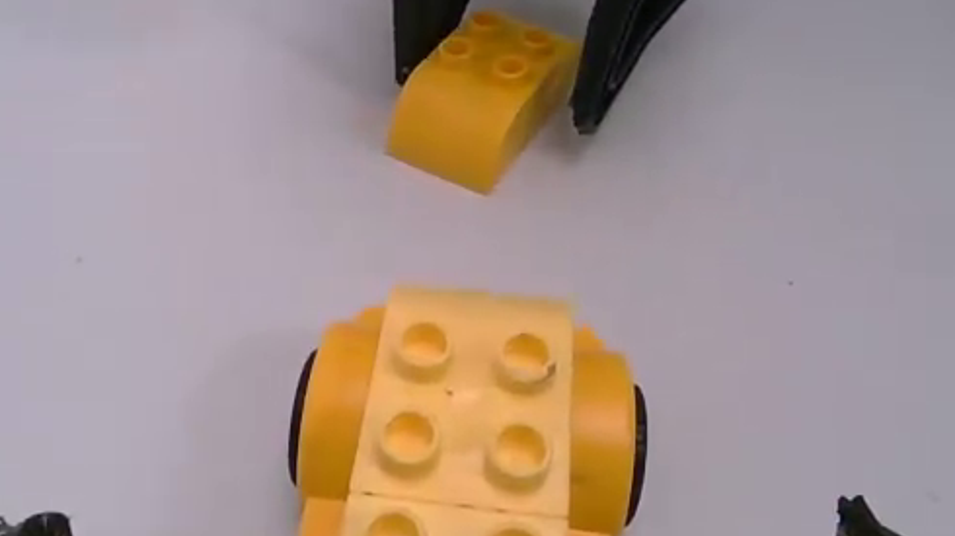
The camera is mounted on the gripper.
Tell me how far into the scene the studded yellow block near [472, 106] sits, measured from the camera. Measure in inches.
7.7 inches.
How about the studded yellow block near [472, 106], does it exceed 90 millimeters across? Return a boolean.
False
